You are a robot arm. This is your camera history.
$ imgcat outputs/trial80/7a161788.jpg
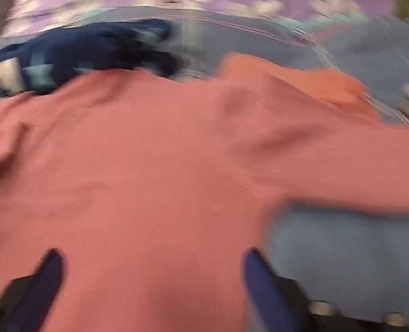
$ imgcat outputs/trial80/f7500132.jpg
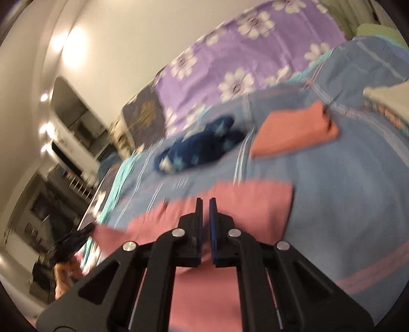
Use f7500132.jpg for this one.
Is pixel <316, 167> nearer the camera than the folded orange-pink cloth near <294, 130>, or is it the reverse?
pixel <316, 167>
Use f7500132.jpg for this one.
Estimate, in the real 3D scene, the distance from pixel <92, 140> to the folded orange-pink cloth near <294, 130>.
433.1 centimeters
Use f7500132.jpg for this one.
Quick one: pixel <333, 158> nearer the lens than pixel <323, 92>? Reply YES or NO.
YES
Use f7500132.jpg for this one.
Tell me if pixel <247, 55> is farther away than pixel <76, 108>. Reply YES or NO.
NO
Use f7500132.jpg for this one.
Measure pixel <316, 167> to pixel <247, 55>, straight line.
85.4 centimeters
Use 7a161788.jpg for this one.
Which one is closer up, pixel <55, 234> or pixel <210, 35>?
pixel <55, 234>
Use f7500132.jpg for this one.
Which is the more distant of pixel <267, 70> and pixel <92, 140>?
pixel <92, 140>
